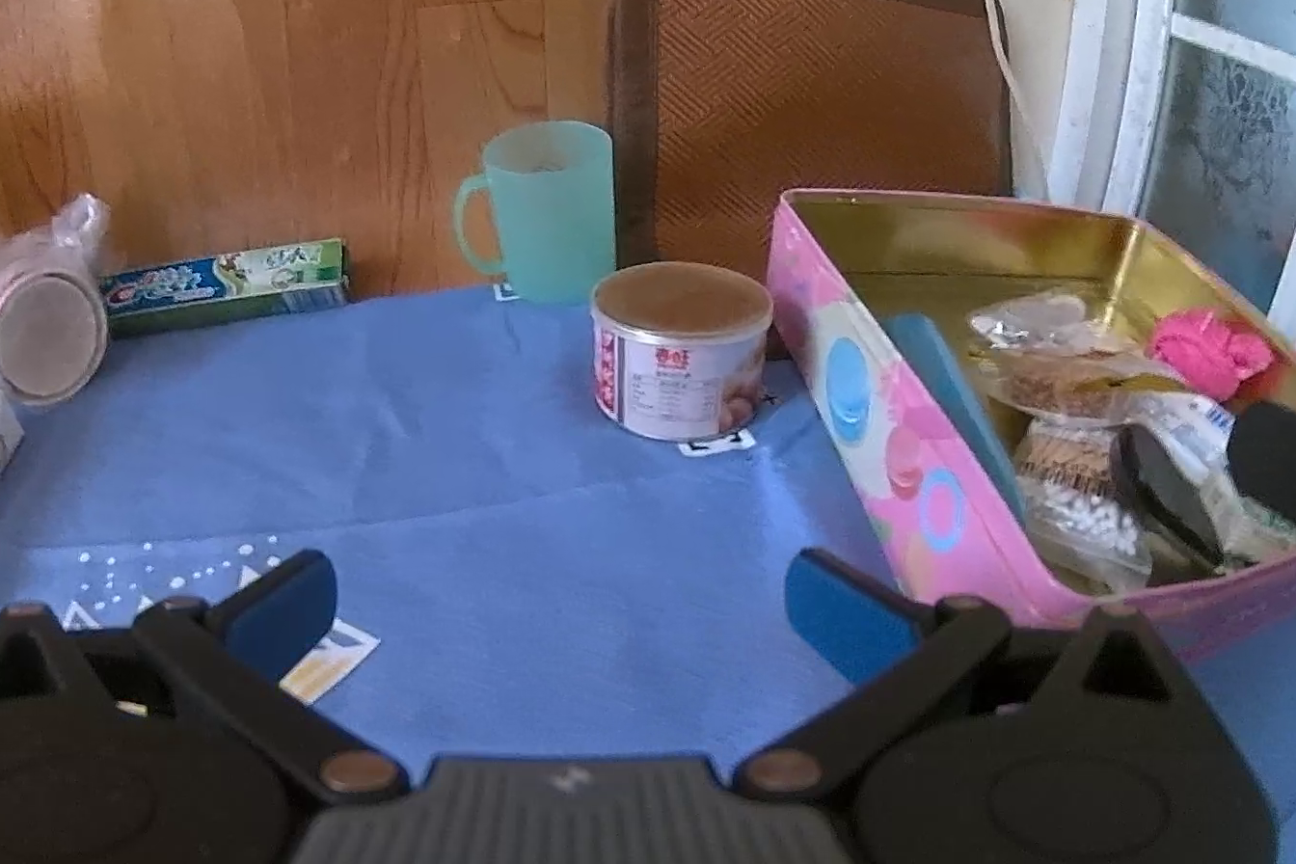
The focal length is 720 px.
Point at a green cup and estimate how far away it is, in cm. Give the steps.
Location: (544, 176)
Edges: (454, 212), (613, 212)
Apparent span = 613 − 454 = 159 px
Physical span ≈ 10.1 cm
Distance = focal length × physical span ÷ apparent span = 720 × 10.1 ÷ 159 = 45.7 cm
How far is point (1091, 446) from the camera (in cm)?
26.2
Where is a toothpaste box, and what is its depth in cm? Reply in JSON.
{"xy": [287, 277], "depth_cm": 45.7}
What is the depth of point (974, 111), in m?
0.511
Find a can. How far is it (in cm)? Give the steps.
Location: (678, 329)
Edges: (595, 351), (764, 351)
Apparent span = 764 − 595 = 169 px
Physical span ≈ 7.9 cm
Distance = focal length × physical span ÷ apparent span = 720 × 7.9 ÷ 169 = 33.7 cm
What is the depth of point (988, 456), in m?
0.229
